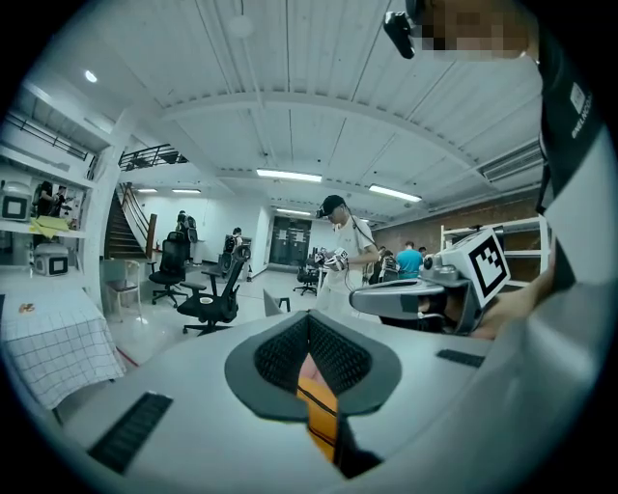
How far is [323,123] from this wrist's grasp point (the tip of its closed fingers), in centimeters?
230.2

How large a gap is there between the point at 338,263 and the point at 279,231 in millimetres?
4058

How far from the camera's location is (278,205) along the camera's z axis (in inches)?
186.55

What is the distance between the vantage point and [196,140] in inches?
77.59

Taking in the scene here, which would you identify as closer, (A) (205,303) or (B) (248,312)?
(A) (205,303)

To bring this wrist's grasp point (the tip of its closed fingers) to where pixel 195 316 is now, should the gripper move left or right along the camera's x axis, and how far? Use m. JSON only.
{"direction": "left", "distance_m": 1.022}

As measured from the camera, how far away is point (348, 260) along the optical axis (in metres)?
1.162

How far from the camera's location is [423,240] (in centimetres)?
355.2

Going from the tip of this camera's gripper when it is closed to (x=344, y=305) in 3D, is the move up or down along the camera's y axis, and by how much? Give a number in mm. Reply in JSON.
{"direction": "down", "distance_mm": 488}

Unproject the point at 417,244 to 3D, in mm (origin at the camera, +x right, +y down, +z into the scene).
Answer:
(3330, 109, 3724)

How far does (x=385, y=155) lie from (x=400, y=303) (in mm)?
2788

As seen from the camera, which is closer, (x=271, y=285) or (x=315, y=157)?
(x=315, y=157)

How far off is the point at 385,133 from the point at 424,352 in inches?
97.05

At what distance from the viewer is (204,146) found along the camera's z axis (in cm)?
216.4

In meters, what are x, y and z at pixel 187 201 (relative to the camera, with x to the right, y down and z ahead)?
(-3.871, -1.307, 3.924)

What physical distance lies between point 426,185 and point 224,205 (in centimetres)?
550.3

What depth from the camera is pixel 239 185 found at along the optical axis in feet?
13.089

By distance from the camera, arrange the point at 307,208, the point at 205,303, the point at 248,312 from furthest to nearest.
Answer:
1. the point at 307,208
2. the point at 248,312
3. the point at 205,303

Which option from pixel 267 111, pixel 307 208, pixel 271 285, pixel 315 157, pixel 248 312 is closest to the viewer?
pixel 267 111

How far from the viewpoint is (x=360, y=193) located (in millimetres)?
3349

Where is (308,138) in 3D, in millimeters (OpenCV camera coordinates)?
(41, -1621, 2021)

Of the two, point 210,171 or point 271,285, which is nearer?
point 210,171

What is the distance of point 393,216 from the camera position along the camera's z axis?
15.226ft

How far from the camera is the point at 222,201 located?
419.5 centimetres

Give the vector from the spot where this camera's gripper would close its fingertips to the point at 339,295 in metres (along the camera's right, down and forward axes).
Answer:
(0.271, 0.405, 1.044)

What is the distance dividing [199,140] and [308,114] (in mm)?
2029

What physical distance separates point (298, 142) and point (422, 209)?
148.39 inches
